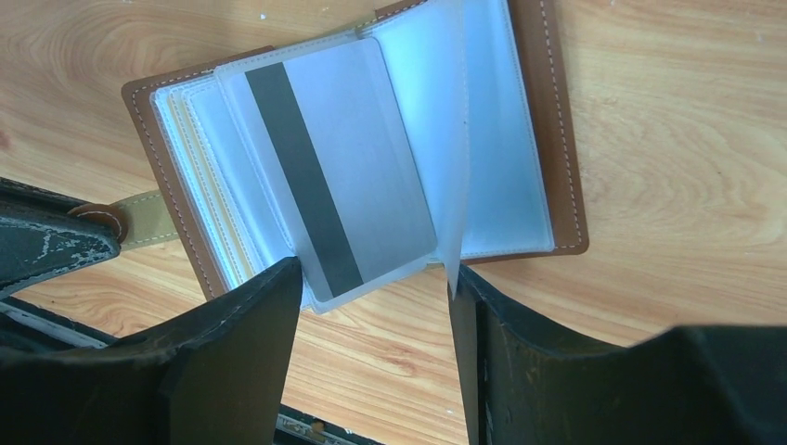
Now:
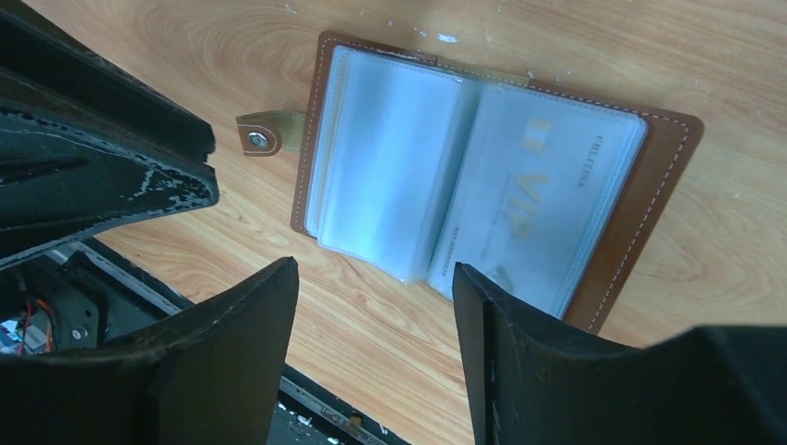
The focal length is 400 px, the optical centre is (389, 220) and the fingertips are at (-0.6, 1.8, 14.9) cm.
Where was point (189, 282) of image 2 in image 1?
[111, 318]
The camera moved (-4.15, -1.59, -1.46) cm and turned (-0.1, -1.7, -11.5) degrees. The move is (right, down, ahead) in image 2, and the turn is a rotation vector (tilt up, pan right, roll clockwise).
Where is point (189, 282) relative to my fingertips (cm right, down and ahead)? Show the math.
In image 1: (111, 318)
Lens distortion: small
Corrected for the turn = (111, 318) rotated by (0.1, 1.7, 11.5) degrees = (115, 260)
Disparity in x = 115 - 189 = -74 px
Pixels from centre = 115 - 389 = -274 px
Depth = (focal length * move right - pixels from centre * move ahead) / disparity = (400 * (-4.15) - (-274) * (-1.46)) / (-74) = (-1660 - 400.04) / (-74) = -2060.04 / (-74) = 27.8 cm
Right of the camera = (x - centre x) * depth / focal length = (189 - 389) * 27.8 / 400 = -13.9 cm
Down from the camera = (y - centre y) * depth / focal length = (282 - 220) * 27.8 / 400 = 4.3 cm
From the fingertips = (right, down, depth) - fingertips = (-13.9, 4.3, 27.8) - (-0.6, 1.8, 14.9) = (-13.3, 2.5, 12.9) cm
Is that point where the fingertips would close? no
